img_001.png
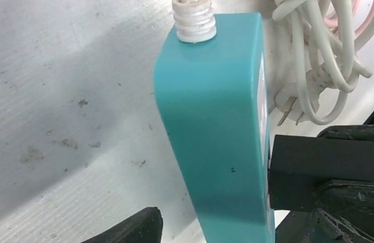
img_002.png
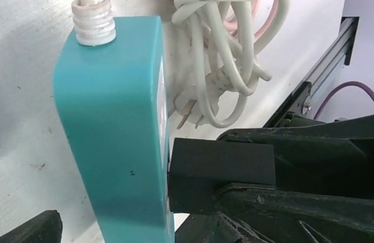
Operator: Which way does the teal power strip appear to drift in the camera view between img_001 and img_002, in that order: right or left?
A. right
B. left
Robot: B
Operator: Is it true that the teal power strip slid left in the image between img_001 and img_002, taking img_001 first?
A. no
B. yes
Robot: B
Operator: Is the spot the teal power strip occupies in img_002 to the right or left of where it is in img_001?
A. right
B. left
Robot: B
